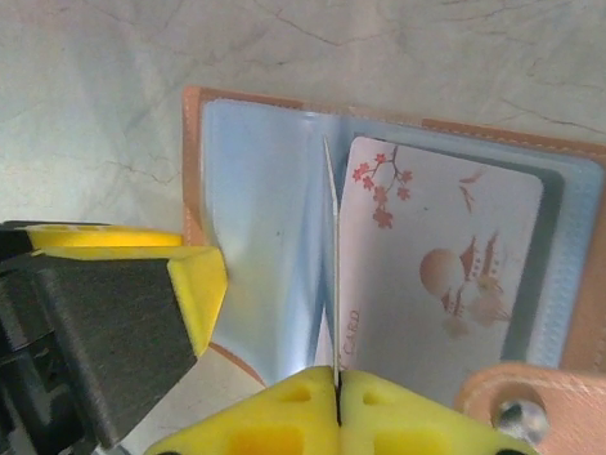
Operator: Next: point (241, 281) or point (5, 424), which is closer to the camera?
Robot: Point (5, 424).
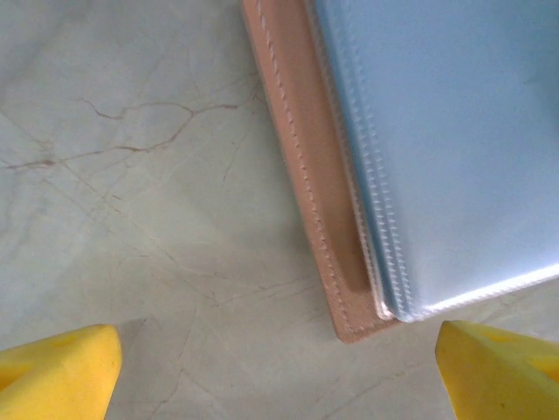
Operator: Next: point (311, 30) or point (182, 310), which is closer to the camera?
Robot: Point (311, 30).
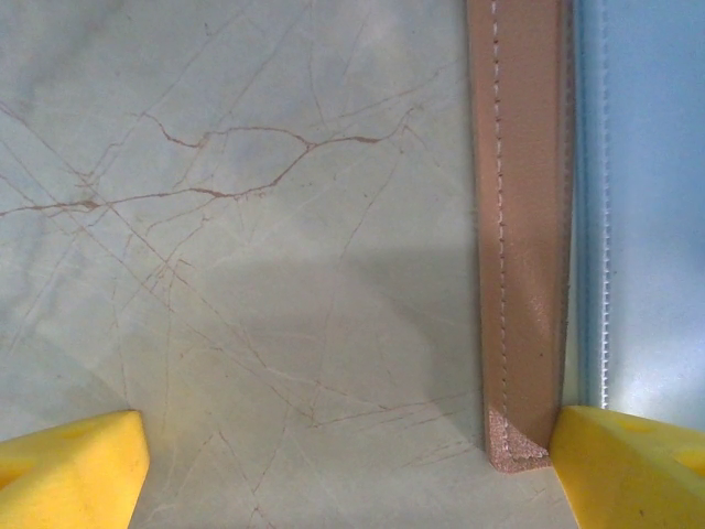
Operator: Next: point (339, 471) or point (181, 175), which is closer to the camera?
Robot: Point (181, 175).
